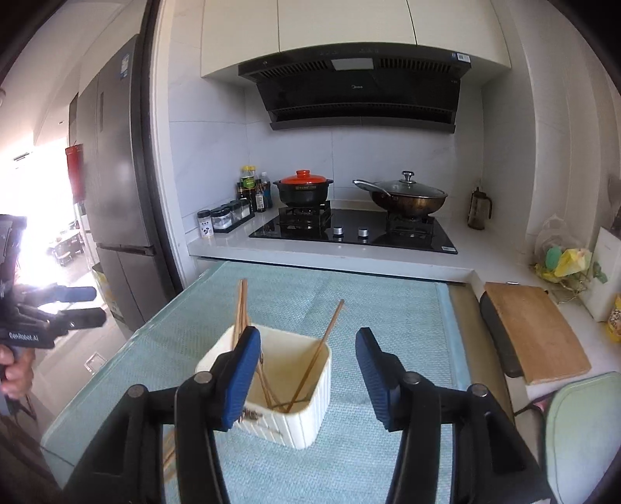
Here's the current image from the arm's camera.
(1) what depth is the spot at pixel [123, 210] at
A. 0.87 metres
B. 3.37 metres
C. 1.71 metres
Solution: A. 0.87 metres
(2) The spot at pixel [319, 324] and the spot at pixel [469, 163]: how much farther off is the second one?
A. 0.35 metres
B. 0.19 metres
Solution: A. 0.35 metres
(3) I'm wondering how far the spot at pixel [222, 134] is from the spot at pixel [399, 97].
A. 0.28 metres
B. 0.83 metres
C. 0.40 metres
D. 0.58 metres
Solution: B. 0.83 metres
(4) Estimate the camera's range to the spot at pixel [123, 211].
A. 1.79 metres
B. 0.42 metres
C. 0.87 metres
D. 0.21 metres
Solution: C. 0.87 metres
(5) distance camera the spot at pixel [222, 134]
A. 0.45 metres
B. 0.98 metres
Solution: B. 0.98 metres
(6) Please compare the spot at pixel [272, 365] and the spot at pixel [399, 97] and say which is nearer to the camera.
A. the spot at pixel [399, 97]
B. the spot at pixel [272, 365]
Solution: B. the spot at pixel [272, 365]
